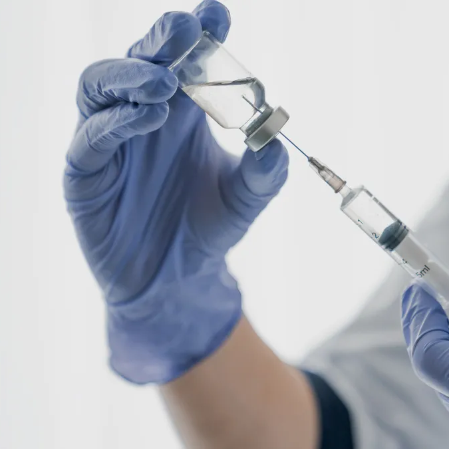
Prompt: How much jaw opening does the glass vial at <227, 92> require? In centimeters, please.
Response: 2.4 centimeters wide.

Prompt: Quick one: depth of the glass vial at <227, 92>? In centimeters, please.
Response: Estimated at 44.3 centimeters.

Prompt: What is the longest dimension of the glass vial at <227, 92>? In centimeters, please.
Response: Approximately 5.0 centimeters.

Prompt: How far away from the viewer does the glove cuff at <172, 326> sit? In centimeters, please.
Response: Around 50.4 centimeters.

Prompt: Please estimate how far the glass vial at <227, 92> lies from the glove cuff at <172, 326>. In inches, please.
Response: Best guess: 4.8 inches.

